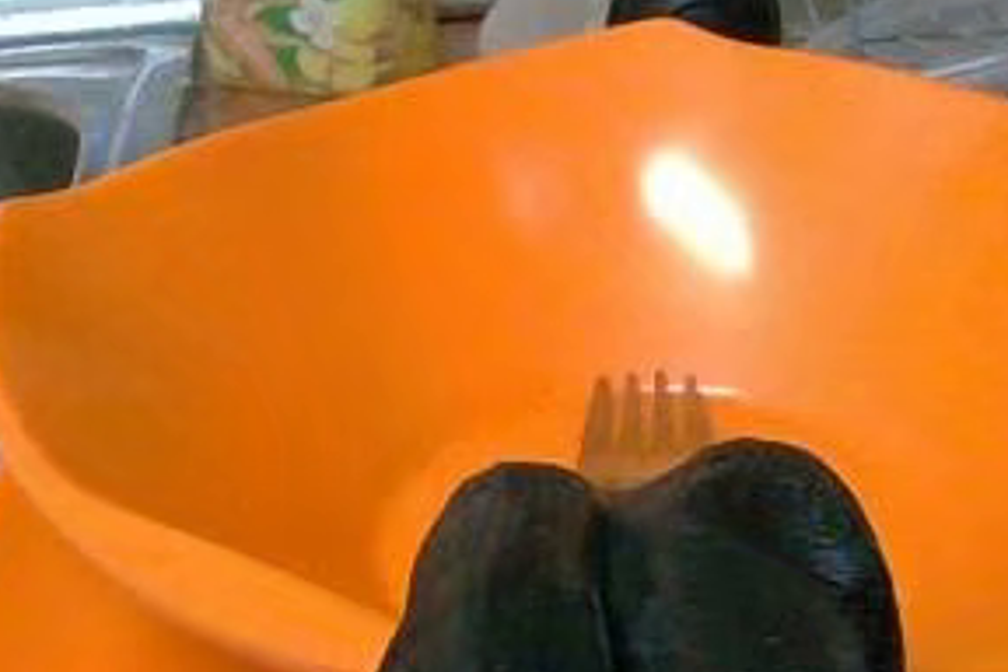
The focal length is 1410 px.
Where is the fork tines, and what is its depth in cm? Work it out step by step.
Location: (652, 411)
Edges: (581, 436), (713, 417)
Size in the image = sqrt((713 - 581)^2 + (436 - 417)^2) = 133 px
Real size: about 2.5 cm
Distance from the camera = focal length * real size / size in the image = 1410 * 2.5 / 133 = 26.5 cm
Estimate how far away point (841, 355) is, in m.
0.264
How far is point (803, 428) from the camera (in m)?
0.261
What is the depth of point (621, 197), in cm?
27.9
